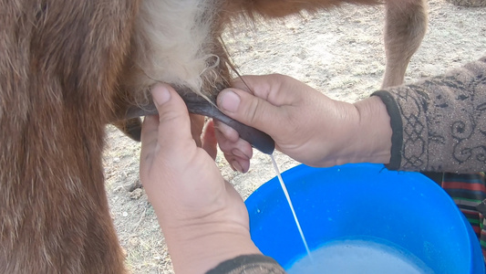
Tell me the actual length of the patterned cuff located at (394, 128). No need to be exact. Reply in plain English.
About 7cm, I think.
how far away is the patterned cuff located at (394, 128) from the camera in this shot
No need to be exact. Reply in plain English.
Approximately 68cm.
